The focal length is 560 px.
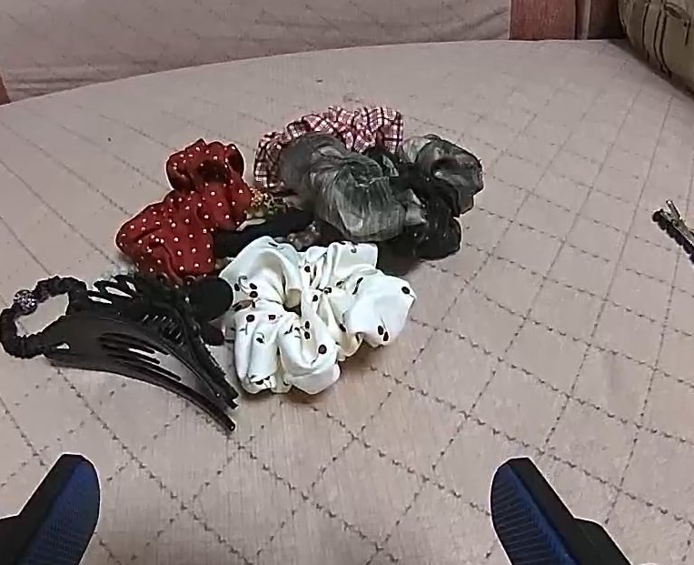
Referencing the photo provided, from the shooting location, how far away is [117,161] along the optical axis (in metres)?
0.398

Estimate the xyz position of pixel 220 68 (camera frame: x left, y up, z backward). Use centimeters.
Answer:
(12.7, 22.3, -54.0)

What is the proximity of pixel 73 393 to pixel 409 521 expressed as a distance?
0.162 meters

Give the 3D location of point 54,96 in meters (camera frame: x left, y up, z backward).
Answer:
(0.322, 0.214, -0.542)

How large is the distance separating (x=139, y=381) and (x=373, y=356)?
10.7cm

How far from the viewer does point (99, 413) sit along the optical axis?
0.226 m

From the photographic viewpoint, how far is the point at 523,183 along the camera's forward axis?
13.67 inches

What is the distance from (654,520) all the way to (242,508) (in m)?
0.156

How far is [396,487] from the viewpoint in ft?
0.644

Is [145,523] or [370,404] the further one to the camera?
[370,404]

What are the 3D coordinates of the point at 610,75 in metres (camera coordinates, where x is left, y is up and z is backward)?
(-0.275, 0.213, -0.503)

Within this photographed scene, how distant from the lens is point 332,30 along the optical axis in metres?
0.585

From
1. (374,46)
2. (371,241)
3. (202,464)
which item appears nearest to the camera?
(202,464)

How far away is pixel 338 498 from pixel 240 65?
479 mm

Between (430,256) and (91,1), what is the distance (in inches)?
20.36

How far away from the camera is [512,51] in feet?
1.809

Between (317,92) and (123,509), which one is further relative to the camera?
(317,92)

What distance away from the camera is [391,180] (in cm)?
26.9

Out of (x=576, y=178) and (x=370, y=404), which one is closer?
(x=370, y=404)

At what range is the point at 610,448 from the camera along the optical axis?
0.198 m

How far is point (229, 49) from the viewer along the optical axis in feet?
1.921

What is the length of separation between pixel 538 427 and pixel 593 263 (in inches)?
4.59

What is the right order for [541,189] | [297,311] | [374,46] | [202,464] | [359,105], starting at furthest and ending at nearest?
[374,46]
[359,105]
[541,189]
[297,311]
[202,464]
